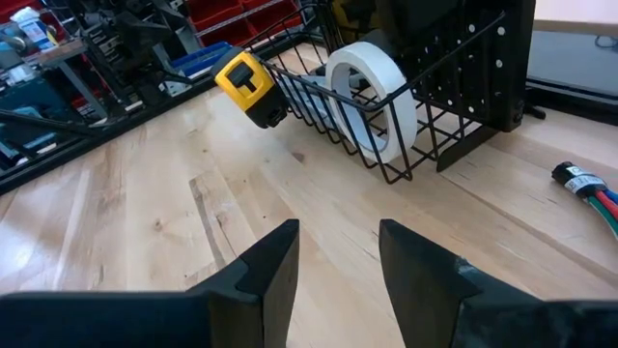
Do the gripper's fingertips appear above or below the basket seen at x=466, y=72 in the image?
The gripper's fingertips appear below the basket seen at x=466, y=72 in the image.
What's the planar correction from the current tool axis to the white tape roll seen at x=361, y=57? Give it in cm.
In the end effector's frame, pointing the fingers straight at the white tape roll seen at x=361, y=57 calls for a shift of 2.3 cm to the right and 5.6 cm up.
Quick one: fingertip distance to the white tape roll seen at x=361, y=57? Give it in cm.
The gap from the gripper tips to the white tape roll seen at x=361, y=57 is around 14.0 cm.
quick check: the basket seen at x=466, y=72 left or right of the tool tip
To reach the basket seen at x=466, y=72, the hand has to go right.
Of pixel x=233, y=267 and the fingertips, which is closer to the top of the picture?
The fingertips are closer to the top edge than pixel x=233, y=267.
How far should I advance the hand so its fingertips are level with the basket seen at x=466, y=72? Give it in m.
The forward offset of the basket seen at x=466, y=72 from the gripper's fingertips along the tool axis is 0.169 m.
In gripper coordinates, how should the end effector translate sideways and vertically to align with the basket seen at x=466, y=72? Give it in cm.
Aligning the claw with the basket seen at x=466, y=72 in the end effector's frame takes 11.6 cm to the right and 4.5 cm up.
